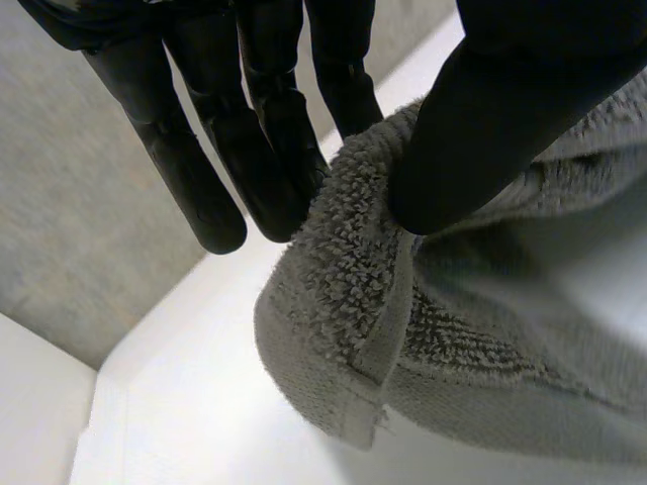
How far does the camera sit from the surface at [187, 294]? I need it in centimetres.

55.1

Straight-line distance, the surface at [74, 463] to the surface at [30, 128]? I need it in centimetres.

40.4

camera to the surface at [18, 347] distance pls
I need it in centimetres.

49.6

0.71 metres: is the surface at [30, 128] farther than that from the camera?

no

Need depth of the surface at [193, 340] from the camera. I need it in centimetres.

42.6

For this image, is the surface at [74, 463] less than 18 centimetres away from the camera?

no

